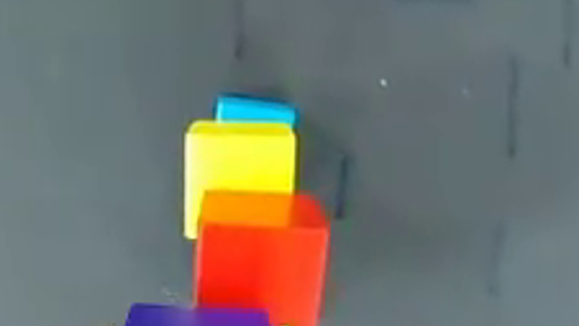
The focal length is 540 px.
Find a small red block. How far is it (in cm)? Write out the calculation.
Location: (262, 242)
Opposite edges: (195, 250), (323, 266)
Apparent size = sqrt((323 - 195)**2 + (266 - 250)**2) = 129 px
Real size ~ 2.9 cm
Distance = focal length * real size / apparent size = 540 * 2.9 / 129 = 12.1 cm
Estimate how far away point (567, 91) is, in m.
0.222
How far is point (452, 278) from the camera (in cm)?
23.9
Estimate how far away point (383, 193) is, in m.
0.235
